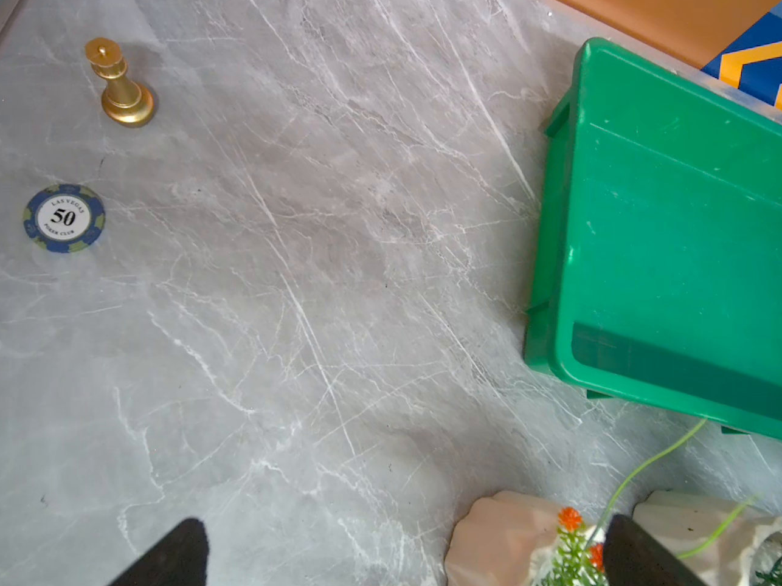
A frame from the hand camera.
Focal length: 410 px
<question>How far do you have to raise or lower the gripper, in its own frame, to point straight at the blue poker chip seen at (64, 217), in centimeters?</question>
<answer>2.3 centimeters up.</answer>
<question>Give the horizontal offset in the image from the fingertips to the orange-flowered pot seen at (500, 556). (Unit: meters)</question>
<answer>0.047 meters right.</answer>
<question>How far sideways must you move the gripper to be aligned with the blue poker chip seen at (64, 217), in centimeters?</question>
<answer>20.4 centimeters left.</answer>
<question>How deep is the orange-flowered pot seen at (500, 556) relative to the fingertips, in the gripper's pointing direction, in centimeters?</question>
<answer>7.2 centimeters.</answer>
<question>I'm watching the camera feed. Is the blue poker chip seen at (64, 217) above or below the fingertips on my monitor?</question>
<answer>Above.</answer>
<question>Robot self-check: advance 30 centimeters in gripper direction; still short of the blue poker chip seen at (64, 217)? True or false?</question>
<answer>False.</answer>
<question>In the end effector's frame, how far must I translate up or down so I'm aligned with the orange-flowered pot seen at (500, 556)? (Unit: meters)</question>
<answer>0.114 meters down.</answer>
